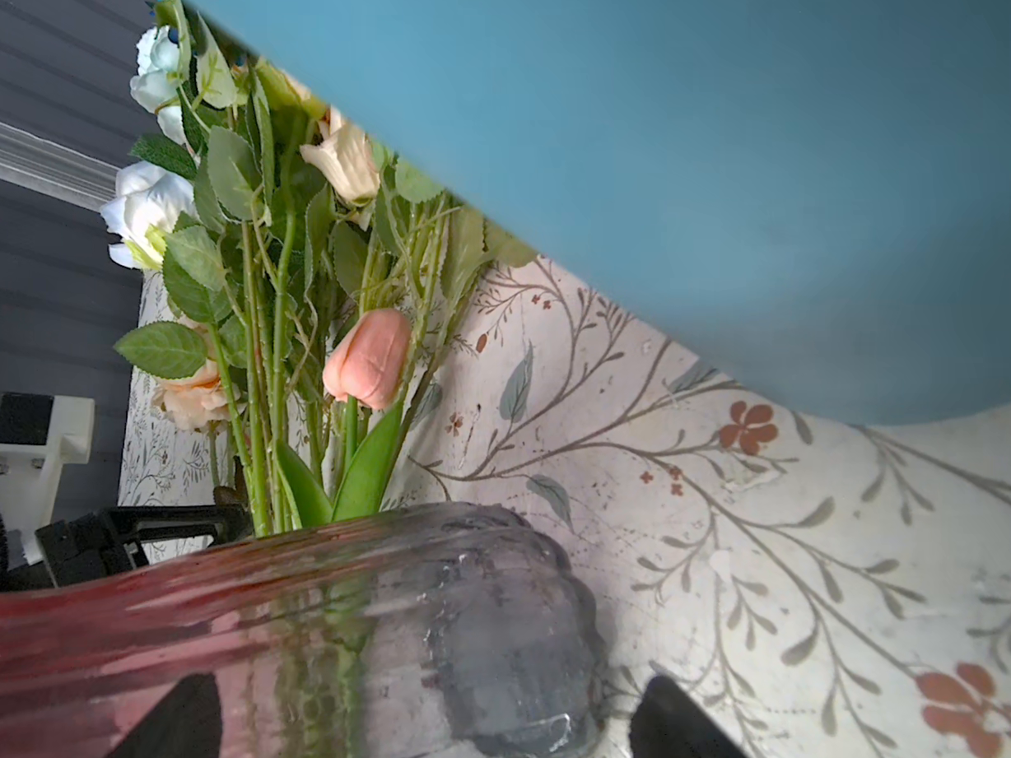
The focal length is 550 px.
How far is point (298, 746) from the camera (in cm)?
12.1
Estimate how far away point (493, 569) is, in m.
0.166
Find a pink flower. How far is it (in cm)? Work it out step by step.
Pixel: (370, 353)
Edges: (355, 398), (379, 309)
Size in the image = √((379 - 355)² + (398 - 309)²) = 92 px
Physical size ≈ 4.0 cm
Distance from the camera = focal length × physical size / size in the image = 550 × 4.0 / 92 = 23.9 cm
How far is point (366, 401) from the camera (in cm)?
24.9
